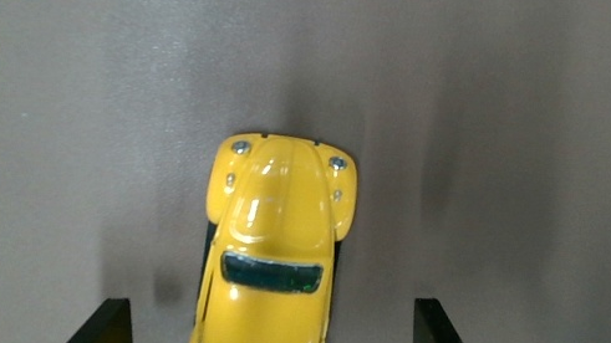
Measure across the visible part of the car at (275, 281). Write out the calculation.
True span ≈ 3.9 cm
Edges: (202, 272), (331, 289)
Apparent span = √((331 - 202)² + (289 - 272)²) = 130 px
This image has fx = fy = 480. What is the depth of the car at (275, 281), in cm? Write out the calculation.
Depth = focal length × true span / apparent span = 480 × 3.9 / 130 = 14.4 cm
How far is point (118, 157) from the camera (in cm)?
16.5
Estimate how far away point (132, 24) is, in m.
0.16
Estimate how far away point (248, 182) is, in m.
0.14
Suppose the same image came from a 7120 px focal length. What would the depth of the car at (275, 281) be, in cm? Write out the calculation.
Depth = focal length × true span / apparent span = 7120 × 3.9 / 130 = 213.6 cm
